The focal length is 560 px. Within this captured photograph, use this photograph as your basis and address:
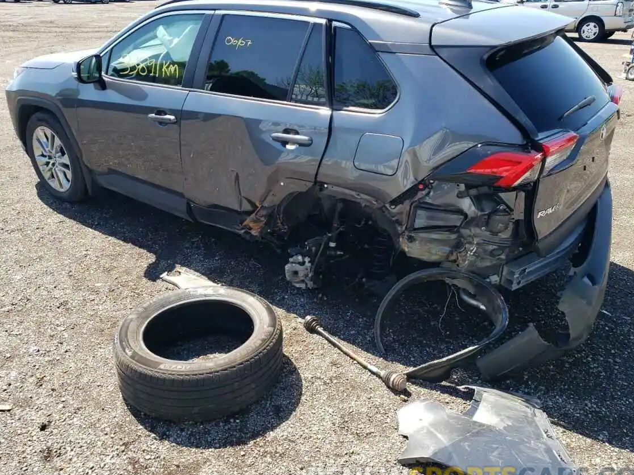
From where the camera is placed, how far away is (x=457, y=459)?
2501 mm

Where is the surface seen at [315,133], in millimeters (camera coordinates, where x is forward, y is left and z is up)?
(3297, 12, 613)

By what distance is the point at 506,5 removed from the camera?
358cm

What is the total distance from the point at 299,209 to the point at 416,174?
3.18 ft

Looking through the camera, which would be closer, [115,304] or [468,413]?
[468,413]

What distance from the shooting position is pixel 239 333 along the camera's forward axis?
3.41 metres

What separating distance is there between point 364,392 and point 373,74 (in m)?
1.75

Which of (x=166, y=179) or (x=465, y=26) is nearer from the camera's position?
(x=465, y=26)

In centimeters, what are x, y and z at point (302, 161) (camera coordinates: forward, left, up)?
(337, 9, 46)

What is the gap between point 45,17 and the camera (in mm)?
23969

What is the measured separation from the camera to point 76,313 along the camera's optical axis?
367 centimetres

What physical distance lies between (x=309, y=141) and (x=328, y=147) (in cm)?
14

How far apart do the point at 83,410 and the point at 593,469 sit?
2.46 meters

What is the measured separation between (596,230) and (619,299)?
721 millimetres

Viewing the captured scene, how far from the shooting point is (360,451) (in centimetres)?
262

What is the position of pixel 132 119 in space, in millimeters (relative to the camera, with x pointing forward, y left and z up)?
(4235, 1396, 895)

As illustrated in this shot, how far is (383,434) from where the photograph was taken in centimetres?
272

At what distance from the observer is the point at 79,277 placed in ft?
13.4

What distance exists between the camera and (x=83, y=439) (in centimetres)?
267

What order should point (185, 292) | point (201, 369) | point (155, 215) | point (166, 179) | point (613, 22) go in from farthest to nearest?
point (613, 22), point (155, 215), point (166, 179), point (185, 292), point (201, 369)

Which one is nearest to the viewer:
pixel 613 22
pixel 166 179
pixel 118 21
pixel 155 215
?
pixel 166 179

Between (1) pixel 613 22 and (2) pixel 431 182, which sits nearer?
(2) pixel 431 182

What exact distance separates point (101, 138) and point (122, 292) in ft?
4.66
